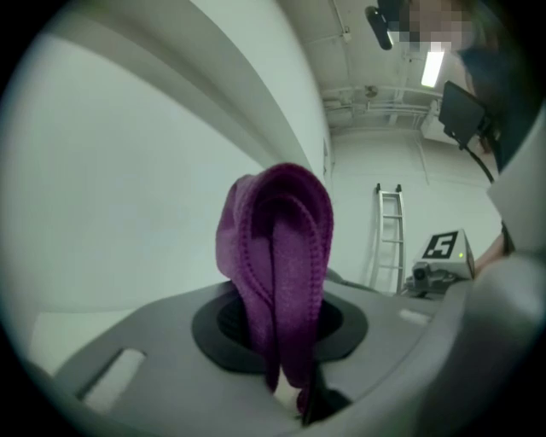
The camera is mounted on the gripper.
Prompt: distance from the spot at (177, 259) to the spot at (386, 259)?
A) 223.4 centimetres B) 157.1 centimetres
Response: A

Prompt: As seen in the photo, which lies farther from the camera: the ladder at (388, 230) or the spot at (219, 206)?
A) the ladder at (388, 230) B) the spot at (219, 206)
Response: A

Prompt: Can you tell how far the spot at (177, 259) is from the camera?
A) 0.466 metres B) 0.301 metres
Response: B

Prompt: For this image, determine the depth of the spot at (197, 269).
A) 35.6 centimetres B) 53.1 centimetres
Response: A

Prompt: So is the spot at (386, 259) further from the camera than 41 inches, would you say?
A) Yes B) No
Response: A

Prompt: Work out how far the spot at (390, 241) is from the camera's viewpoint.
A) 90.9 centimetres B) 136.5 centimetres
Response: B

